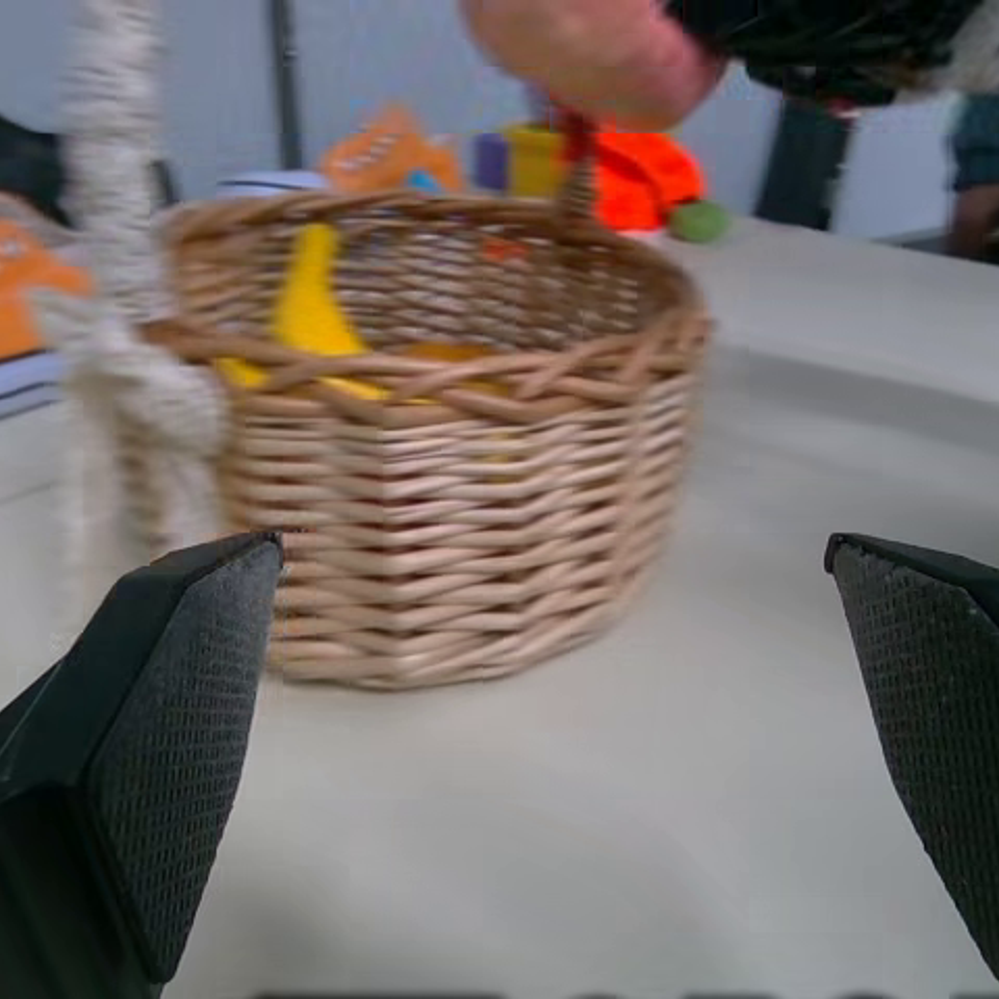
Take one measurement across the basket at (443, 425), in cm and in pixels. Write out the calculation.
Physical size ~ 17.6 cm
Opposite edges: (103, 295), (670, 512)
Apparent size = sqrt((670 - 103)**2 + (512 - 295)**2) = 607 px
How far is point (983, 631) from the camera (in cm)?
7.2
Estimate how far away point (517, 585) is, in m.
0.228
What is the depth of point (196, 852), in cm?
7.5
